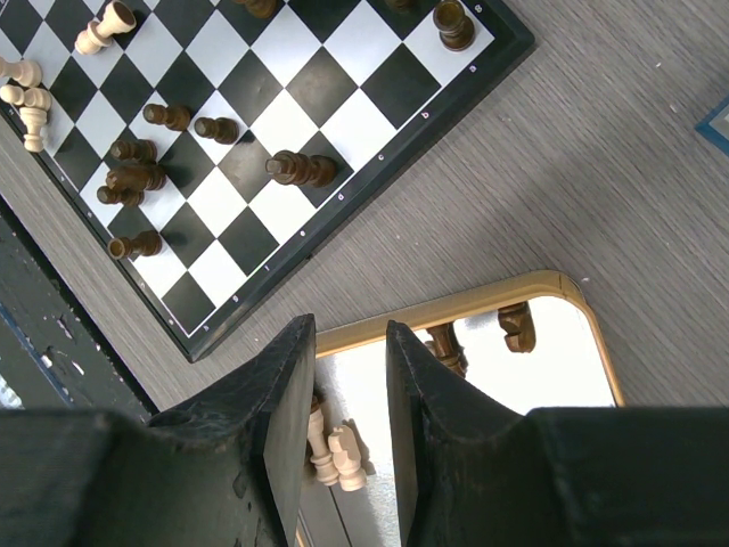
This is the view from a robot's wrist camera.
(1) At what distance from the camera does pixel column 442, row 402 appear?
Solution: Maybe 3.3 in.
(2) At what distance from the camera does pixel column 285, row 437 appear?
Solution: Maybe 3.7 in.
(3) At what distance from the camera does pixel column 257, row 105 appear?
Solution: Maybe 11.2 in.
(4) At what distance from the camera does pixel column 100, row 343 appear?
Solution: Maybe 14.8 in.
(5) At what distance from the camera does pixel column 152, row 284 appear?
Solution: Maybe 13.0 in.
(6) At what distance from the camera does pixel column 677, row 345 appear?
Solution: Maybe 9.9 in.
